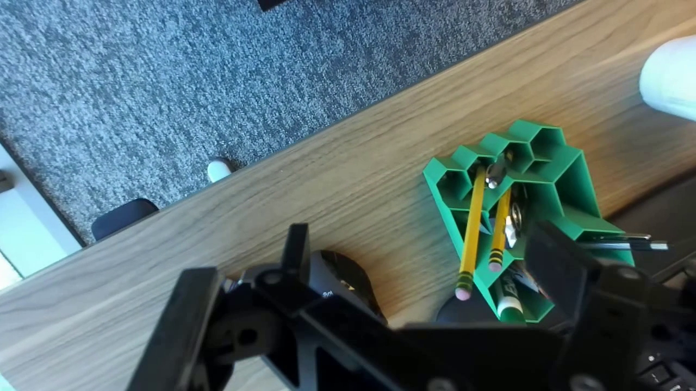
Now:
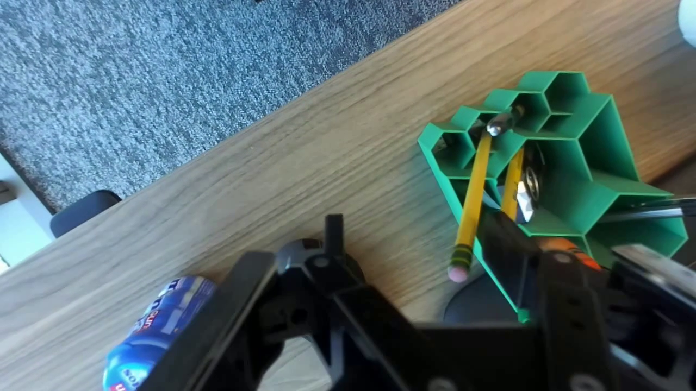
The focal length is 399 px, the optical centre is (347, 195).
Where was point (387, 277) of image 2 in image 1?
[390, 284]
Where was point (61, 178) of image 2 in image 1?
[59, 169]
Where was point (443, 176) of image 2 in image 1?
[445, 207]
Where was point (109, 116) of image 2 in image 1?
[111, 111]
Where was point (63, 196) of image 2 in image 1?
[61, 187]
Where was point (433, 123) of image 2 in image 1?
[437, 158]
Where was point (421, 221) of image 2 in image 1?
[422, 238]
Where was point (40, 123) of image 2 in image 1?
[41, 115]
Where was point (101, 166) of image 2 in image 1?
[100, 160]
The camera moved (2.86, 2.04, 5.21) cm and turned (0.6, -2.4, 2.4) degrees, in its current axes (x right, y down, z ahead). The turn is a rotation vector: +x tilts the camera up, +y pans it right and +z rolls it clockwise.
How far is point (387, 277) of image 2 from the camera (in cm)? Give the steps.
In image 1: (390, 284)
Lens distortion: small
Without the rotation = (390, 284) rotated by (-0.6, 2.4, -2.4) degrees = (411, 287)
Shift in x = 411 - 387 = 24 px
Pixels from centre = 411 - 347 = 64 px
Depth = (focal length × move right - pixels from centre × move ahead) / shift = (399 × 2.86 - 64 × 5.21) / 24 = (1141.14 - 333.44) / 24 = 807.7 / 24 = 33.7 cm
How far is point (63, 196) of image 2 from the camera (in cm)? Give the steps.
In image 1: (61, 187)
Lens distortion: small
Without the rotation = (61, 187) rotated by (-0.6, 2.4, -2.4) degrees = (86, 203)
Shift in x = 86 - 63 = 23 px
Pixels from centre = 86 - 347 = -261 px
Depth = (focal length × move right - pixels from centre × move ahead) / shift = (399 × 2.86 - (-261) × 5.21) / 23 = (1141.14 - (-1359.81)) / 23 = 2500.95 / 23 = 108.7 cm
